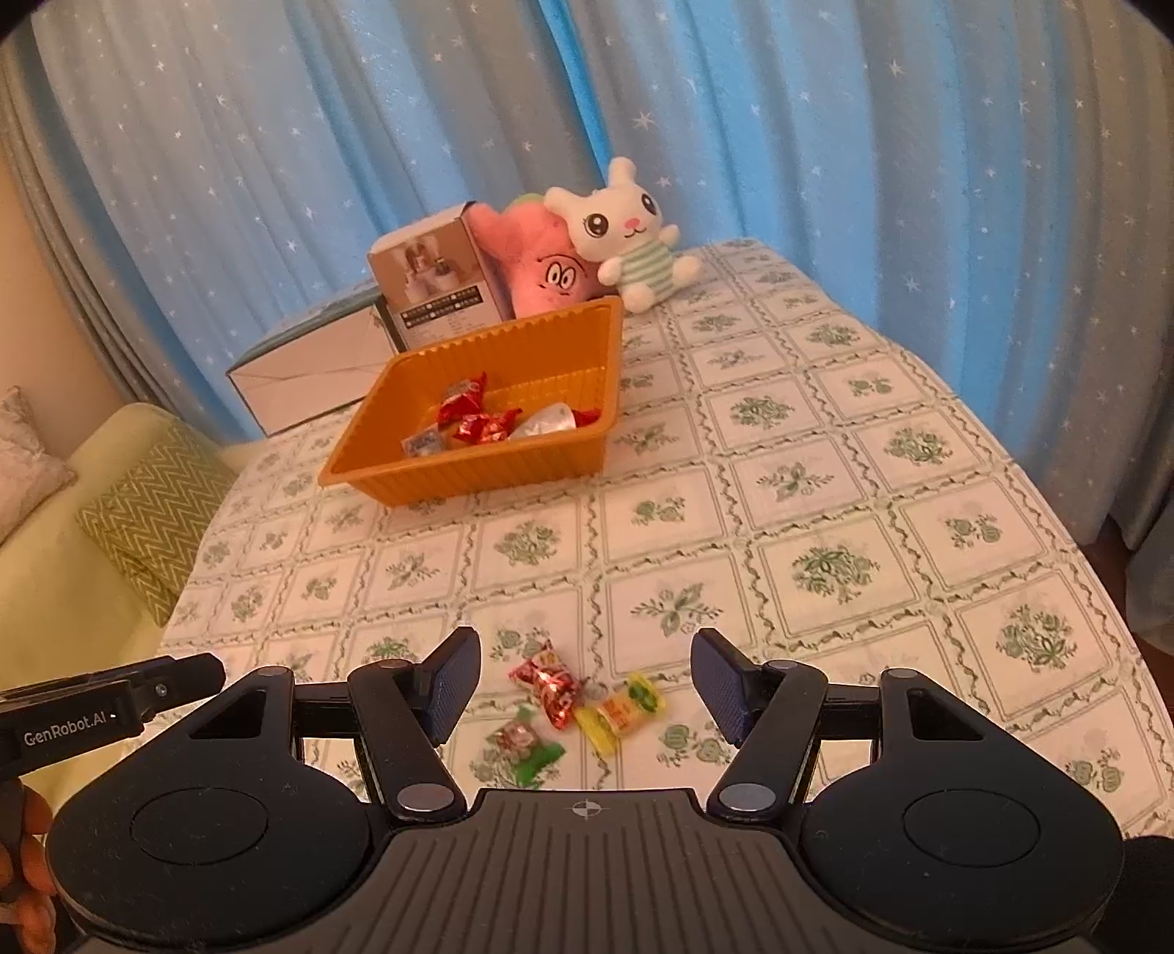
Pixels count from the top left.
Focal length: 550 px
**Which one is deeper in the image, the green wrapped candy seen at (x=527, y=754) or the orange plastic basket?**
The orange plastic basket

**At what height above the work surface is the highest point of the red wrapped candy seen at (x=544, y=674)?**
Around 0.6 inches

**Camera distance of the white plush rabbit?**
Around 22.6 inches

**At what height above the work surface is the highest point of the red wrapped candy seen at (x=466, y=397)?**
Around 1.5 inches

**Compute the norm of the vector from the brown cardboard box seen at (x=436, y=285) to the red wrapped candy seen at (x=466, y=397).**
Around 8.0 inches

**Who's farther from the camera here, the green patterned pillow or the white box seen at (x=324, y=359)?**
The green patterned pillow

